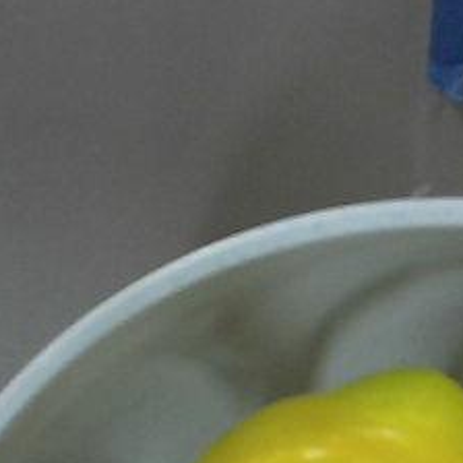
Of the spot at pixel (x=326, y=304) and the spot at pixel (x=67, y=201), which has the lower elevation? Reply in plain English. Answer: The spot at pixel (x=67, y=201) is lower.
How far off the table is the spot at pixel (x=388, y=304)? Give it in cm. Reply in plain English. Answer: Its height is 1.6 cm.
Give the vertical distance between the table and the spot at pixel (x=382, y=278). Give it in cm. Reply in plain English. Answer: It's 2.1 cm up.
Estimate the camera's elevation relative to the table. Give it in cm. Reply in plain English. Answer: It's 18.9 cm up.
